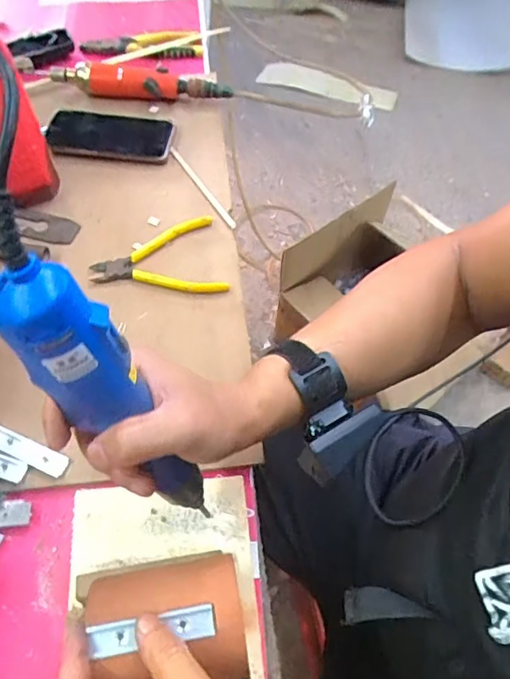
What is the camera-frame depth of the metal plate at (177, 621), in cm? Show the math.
Edge pixels: (87, 644), (215, 620)
Physical span across the view ≈ 8.2 cm
Span in the image = √((215 - 87)² + (644 - 620)²) = 130 px
Focal length ≈ 500 px
Distance from the camera = focal length · physical span / span in the image = 500 · 8.2 / 130 = 31.5 cm
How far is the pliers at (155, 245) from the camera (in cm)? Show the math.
Edge pixels: (89, 267), (229, 288)
Physical span across the view ≈ 15.8 cm
Span in the image = √((229 - 89)² + (288 - 267)²) = 142 px
Distance from the camera = focal length · physical span / span in the image = 500 · 15.8 / 142 = 55.6 cm
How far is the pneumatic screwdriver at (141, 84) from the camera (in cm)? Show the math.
Edge pixels: (49, 75), (232, 90)
Physical span across the view ≈ 25.8 cm
Span in the image = √((232 - 49)² + (90 - 75)²) = 184 px
Distance from the camera = focal length · physical span / span in the image = 500 · 25.8 / 184 = 70.1 cm
